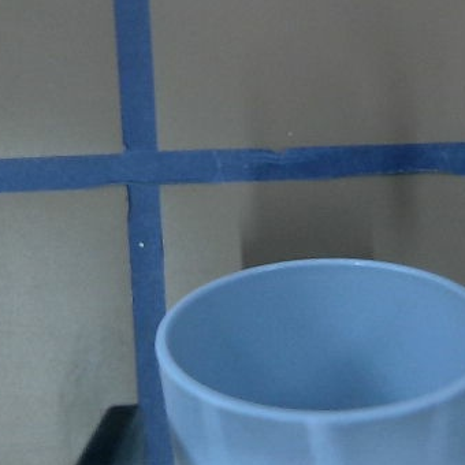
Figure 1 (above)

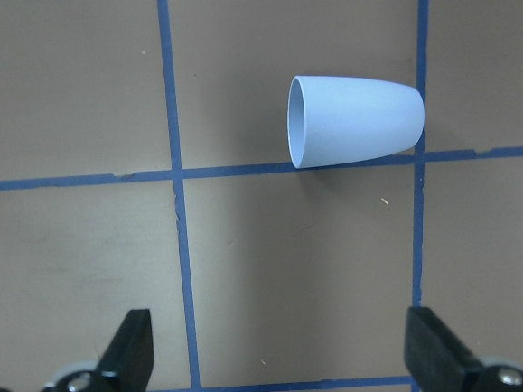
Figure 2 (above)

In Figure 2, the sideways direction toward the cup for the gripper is right.
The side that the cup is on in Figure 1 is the right.
